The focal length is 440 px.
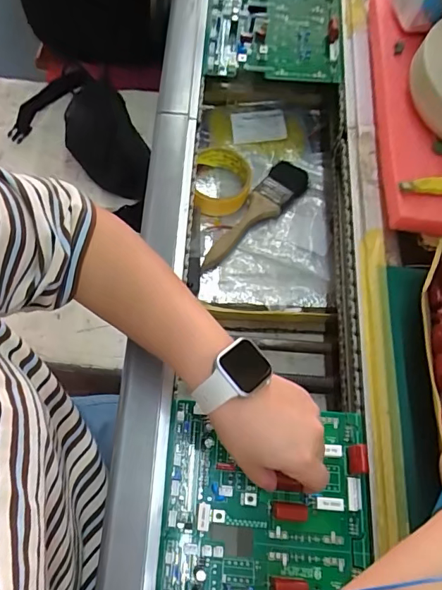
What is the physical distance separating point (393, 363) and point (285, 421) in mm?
162

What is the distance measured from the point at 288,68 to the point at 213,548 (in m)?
0.57

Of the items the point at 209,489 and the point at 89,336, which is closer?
the point at 209,489

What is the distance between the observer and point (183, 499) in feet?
1.16

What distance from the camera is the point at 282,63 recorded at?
0.61 m

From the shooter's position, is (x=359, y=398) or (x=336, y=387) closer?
(x=359, y=398)

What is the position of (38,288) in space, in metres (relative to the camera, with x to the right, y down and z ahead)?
(-0.143, -0.004, 0.335)

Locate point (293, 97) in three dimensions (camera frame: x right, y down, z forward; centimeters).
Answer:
(9.8, -27.3, 70.3)

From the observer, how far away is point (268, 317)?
54.1cm

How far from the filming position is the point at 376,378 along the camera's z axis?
0.42 metres

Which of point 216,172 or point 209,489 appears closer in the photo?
point 209,489

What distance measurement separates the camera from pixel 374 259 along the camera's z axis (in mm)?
484

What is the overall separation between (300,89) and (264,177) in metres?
0.15

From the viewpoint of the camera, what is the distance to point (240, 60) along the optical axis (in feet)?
1.97

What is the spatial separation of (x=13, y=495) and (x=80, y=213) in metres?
0.22

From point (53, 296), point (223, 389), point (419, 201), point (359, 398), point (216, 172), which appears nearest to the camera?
point (223, 389)

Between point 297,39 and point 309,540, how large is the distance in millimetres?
599

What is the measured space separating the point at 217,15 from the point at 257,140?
0.515ft

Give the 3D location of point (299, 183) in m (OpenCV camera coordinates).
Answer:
(0.100, -0.140, 0.632)

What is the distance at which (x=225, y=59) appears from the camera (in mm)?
600

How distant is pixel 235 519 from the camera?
354 millimetres

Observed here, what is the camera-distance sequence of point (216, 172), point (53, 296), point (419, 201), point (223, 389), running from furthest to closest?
point (216, 172), point (419, 201), point (53, 296), point (223, 389)

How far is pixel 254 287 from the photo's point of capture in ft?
1.83
